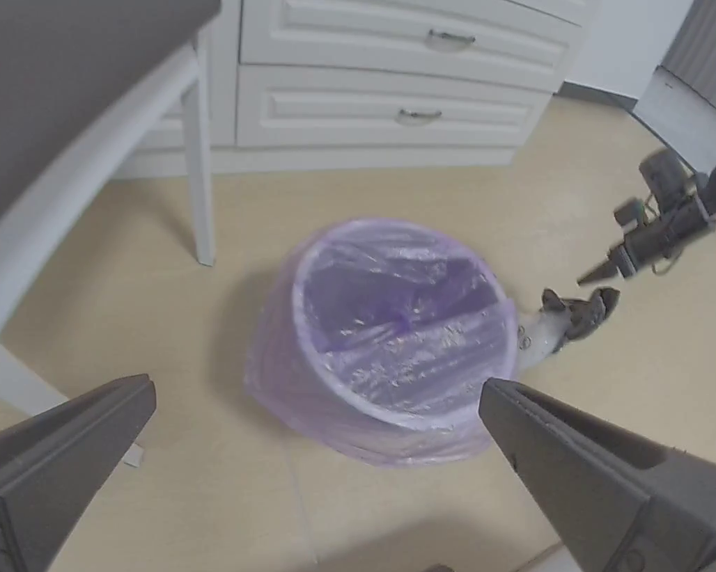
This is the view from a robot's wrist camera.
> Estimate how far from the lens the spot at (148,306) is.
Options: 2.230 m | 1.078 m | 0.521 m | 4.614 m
0.521 m
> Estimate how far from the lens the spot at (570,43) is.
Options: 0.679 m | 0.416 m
0.679 m
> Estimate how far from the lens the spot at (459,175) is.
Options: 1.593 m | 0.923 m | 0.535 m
0.923 m
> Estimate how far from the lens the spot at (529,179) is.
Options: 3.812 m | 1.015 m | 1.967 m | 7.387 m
1.015 m
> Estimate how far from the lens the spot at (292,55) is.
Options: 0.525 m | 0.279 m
0.525 m
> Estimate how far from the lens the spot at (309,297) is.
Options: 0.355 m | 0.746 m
0.355 m
